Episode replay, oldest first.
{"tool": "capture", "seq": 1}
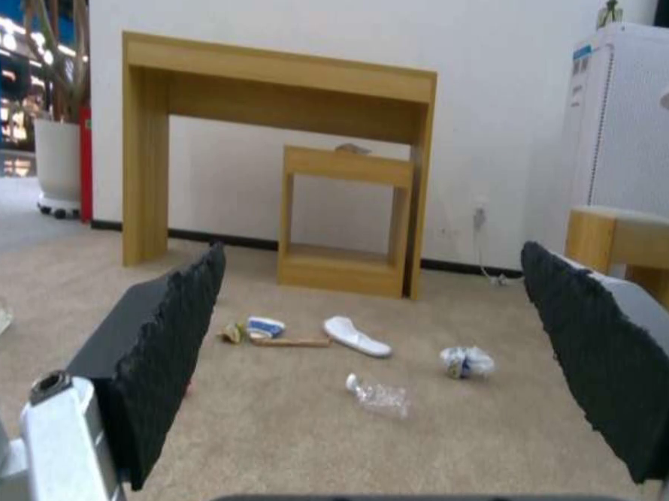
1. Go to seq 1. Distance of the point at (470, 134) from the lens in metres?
2.21
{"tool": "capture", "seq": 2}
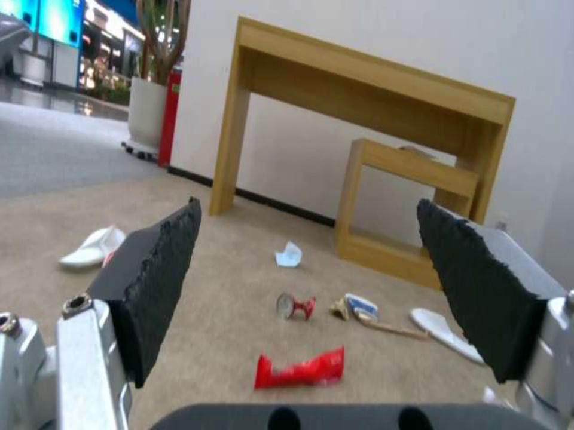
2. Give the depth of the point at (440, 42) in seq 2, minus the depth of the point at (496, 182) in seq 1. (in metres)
-0.29
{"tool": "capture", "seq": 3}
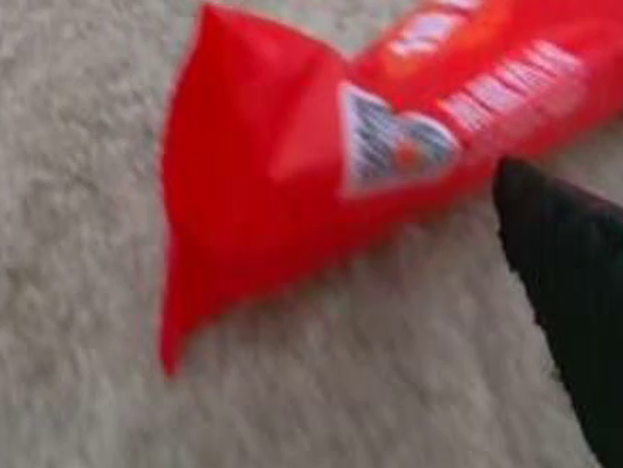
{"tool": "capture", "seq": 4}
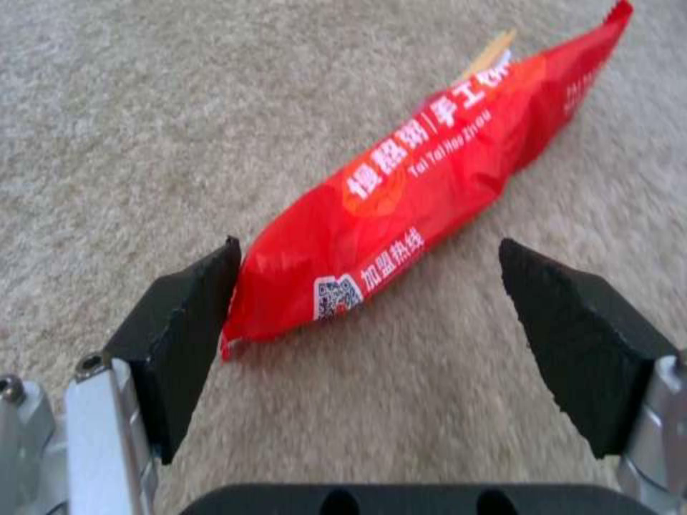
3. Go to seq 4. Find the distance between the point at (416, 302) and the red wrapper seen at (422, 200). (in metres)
0.03
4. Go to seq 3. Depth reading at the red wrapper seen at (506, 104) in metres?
0.15
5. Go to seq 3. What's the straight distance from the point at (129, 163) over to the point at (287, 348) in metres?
0.04
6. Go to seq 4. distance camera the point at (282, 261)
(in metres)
0.13
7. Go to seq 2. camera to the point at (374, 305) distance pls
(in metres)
1.03
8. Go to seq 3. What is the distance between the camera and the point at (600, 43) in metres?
0.16
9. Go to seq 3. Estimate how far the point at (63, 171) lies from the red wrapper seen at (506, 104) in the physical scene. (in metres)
0.09
